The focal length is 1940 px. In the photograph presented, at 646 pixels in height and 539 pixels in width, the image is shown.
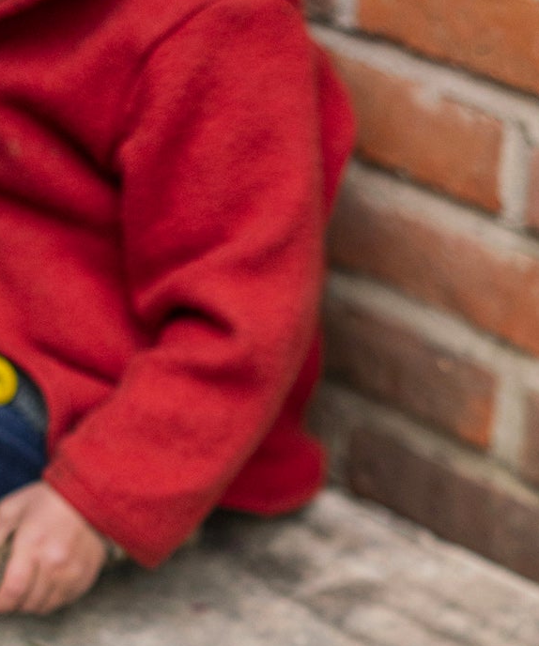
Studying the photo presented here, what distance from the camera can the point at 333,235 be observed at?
1890 millimetres

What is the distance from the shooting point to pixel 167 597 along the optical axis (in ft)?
5.53

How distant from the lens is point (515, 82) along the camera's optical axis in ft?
5.53

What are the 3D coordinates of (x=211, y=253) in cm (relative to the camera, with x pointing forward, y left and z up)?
(161, 5, 6)

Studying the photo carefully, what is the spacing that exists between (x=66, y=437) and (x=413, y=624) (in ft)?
1.11

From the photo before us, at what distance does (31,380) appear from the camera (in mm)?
1731

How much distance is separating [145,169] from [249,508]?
341mm

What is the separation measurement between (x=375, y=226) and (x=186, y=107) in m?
0.31

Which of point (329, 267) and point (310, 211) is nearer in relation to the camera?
point (310, 211)

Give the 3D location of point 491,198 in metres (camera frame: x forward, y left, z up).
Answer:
(1.74, -0.20, 0.11)

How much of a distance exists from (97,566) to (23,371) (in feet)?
0.74

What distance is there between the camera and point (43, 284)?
172cm

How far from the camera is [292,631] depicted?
1639mm

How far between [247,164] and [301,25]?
14cm

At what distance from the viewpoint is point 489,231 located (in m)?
1.75

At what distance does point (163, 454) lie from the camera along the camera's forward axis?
5.22ft

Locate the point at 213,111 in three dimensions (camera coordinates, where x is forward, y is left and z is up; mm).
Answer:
(1607, 45, 172)

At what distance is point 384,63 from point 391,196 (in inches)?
4.8

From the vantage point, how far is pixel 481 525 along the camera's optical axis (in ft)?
6.04
